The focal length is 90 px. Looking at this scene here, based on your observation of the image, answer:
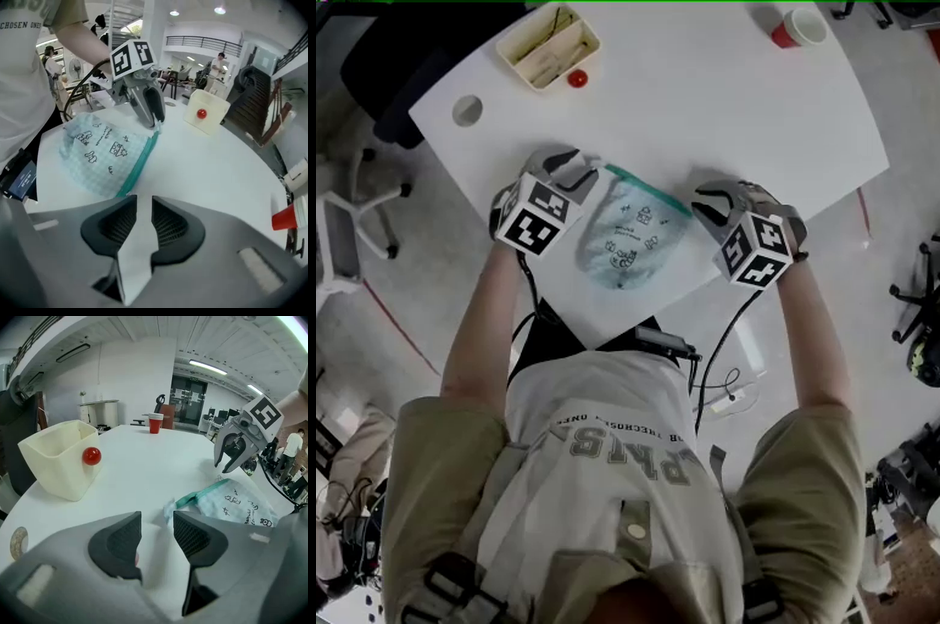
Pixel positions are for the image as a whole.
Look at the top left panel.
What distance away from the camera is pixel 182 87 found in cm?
356.6

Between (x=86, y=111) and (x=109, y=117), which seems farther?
(x=86, y=111)

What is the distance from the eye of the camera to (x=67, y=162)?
109 millimetres

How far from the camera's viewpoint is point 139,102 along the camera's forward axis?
17.8cm

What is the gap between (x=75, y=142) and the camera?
129 mm

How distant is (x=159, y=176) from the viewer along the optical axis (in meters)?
0.155

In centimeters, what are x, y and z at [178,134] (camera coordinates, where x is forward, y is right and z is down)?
(24.3, 6.8, -5.3)

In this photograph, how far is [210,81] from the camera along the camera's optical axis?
2384 millimetres

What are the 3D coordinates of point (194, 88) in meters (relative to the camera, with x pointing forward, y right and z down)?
(3.407, 1.903, -2.938)

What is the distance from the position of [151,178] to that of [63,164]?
0.498ft

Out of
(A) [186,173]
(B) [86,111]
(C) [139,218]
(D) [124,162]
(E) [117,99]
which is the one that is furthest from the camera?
(B) [86,111]

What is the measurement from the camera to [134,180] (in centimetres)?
13.1

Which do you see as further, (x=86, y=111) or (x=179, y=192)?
(x=86, y=111)

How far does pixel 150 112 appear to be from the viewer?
19.9 cm

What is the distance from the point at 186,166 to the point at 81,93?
2.265 metres

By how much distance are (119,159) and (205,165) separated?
0.586ft

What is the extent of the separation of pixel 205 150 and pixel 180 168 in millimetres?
102
